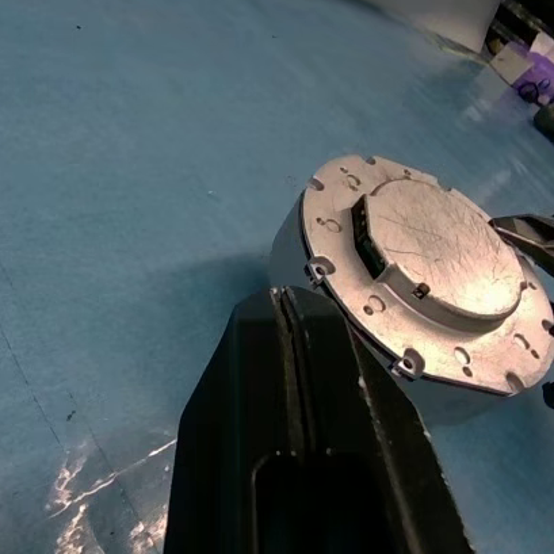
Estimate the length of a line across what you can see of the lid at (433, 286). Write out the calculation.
Physical size ≈ 8.8 cm
Edges: (321, 167), (529, 388)
Apparent size = sqrt((529 - 321)^2 + (388 - 167)^2) = 303 px
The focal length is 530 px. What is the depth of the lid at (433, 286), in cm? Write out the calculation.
Depth = focal length * physical size / apparent size = 530 * 8.8 / 303 = 15.4 cm
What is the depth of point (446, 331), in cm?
14.3
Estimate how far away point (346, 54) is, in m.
0.509
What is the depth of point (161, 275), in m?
0.191
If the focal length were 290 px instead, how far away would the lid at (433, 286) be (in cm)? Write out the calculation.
Depth = focal length * physical size / apparent size = 290 * 8.8 / 303 = 8.4 cm
